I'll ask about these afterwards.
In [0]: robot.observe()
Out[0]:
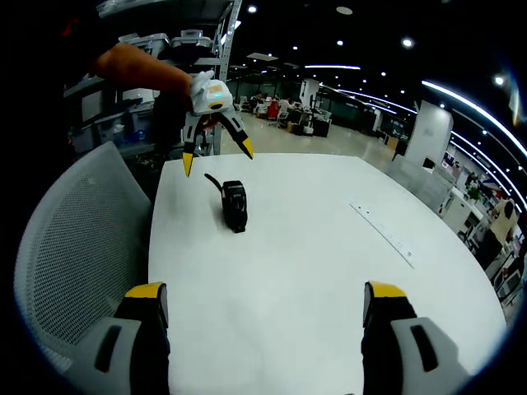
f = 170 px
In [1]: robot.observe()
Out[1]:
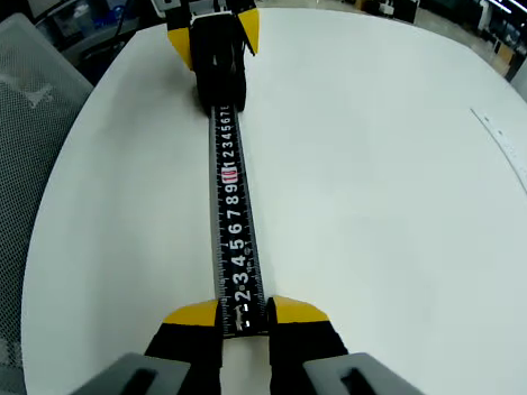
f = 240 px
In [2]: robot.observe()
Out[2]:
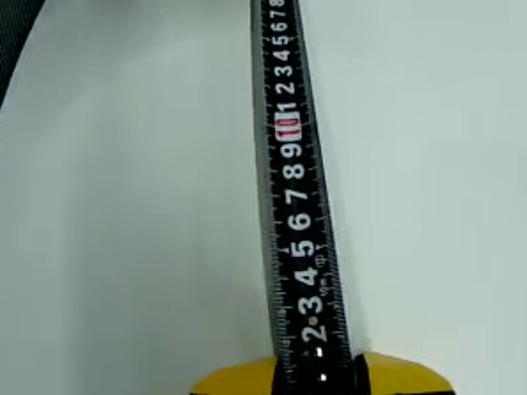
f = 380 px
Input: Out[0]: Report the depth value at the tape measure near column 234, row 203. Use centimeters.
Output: Approximately 35.1 centimetres
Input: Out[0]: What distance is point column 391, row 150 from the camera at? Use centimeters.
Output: Approximately 464.5 centimetres
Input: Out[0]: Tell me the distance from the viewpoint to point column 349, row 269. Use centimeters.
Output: Approximately 32.0 centimetres
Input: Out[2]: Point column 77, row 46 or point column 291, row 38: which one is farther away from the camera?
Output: Point column 77, row 46
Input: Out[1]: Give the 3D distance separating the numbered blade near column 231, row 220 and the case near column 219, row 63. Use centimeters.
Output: Approximately 13.1 centimetres
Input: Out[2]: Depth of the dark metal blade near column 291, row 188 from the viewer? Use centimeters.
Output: Approximately 13.5 centimetres
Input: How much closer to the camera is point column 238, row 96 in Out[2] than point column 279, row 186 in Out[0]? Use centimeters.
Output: 38.1 centimetres
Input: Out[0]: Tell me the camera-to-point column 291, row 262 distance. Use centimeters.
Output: Approximately 32.3 centimetres
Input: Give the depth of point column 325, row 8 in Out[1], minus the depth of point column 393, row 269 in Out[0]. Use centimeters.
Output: 251.4 centimetres
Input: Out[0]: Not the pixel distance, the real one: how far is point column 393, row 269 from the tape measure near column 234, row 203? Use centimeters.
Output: Approximately 41.1 centimetres
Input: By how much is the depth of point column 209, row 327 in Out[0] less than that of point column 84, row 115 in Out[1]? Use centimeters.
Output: 3.2 centimetres
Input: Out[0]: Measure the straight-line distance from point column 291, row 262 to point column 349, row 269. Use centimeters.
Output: Approximately 13.1 centimetres
